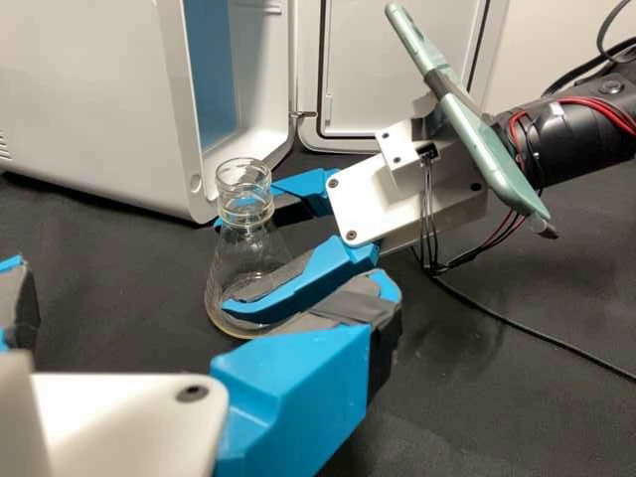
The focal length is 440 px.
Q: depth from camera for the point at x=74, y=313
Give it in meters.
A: 0.358 meters
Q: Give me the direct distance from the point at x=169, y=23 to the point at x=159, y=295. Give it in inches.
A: 8.5 inches
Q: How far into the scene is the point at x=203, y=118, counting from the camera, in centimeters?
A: 56.8 centimeters
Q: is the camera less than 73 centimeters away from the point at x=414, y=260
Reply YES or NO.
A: YES
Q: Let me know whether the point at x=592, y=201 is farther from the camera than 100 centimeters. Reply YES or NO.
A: NO
